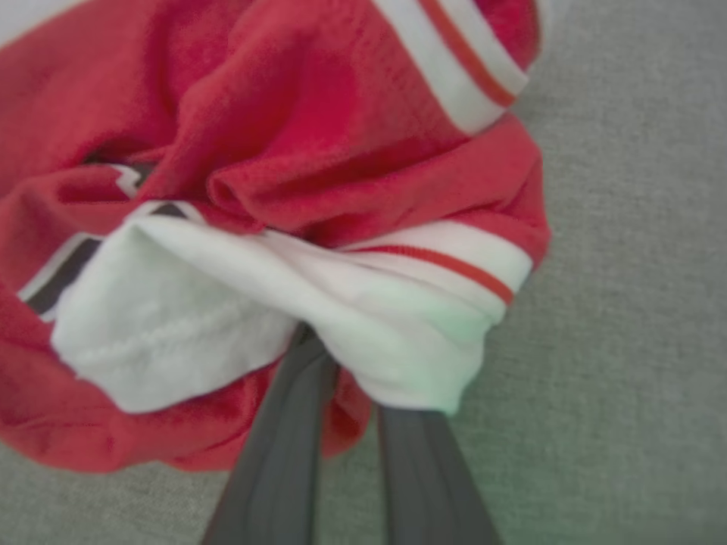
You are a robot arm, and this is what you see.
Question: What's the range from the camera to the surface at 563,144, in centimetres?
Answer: Looks like 13.3 centimetres.

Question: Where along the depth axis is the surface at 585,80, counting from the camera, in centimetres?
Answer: Its depth is about 14.4 centimetres.

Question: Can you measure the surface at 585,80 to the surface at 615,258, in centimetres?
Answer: My estimate is 7.8 centimetres.

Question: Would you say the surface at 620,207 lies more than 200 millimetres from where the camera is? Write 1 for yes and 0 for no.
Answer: 0

